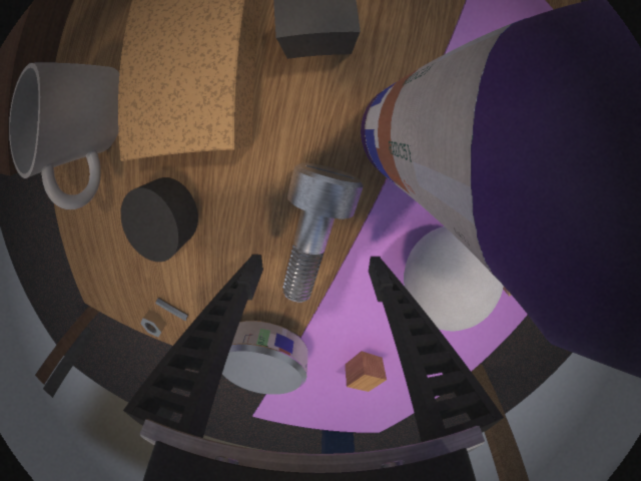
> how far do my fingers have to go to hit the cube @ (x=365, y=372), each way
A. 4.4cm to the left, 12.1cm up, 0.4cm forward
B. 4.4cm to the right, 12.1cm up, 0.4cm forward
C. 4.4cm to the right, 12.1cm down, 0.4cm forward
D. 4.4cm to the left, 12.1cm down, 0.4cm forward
C
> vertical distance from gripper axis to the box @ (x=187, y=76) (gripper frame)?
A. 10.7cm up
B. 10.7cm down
A
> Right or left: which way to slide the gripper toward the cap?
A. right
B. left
B
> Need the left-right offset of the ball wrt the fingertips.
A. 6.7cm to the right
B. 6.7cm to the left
A
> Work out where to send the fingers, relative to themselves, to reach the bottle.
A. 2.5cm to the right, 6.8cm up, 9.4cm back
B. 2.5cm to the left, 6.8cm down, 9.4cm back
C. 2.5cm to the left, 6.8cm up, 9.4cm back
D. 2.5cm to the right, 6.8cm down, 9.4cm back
A
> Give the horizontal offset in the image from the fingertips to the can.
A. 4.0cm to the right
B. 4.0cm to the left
B
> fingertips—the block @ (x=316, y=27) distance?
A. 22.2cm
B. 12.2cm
B
